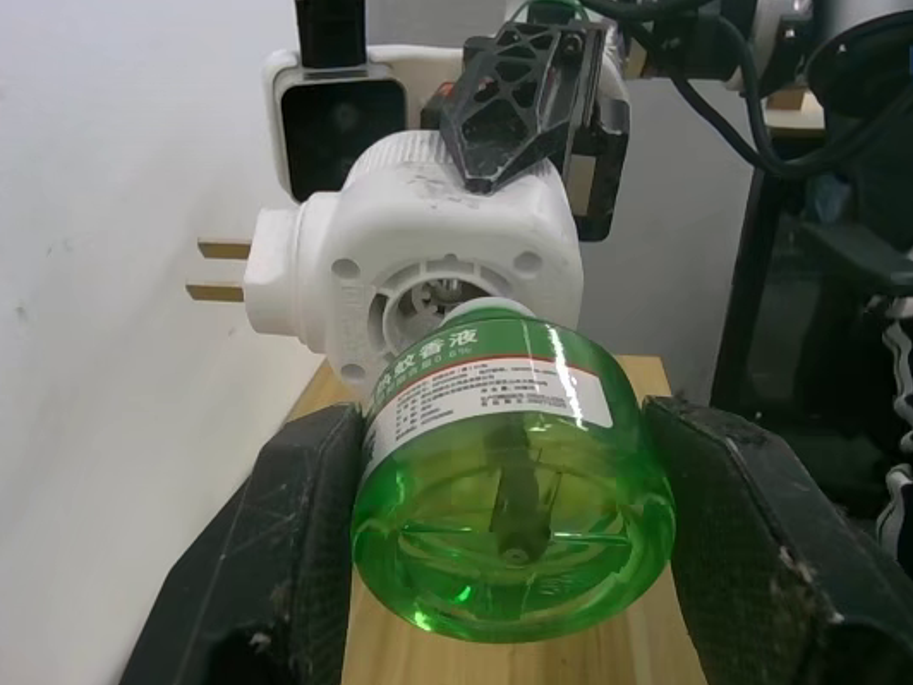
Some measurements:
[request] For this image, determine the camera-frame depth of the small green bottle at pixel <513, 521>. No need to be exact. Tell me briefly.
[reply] Maybe 84 mm.
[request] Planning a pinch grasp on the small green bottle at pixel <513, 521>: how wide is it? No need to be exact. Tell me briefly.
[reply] 38 mm, roughly.
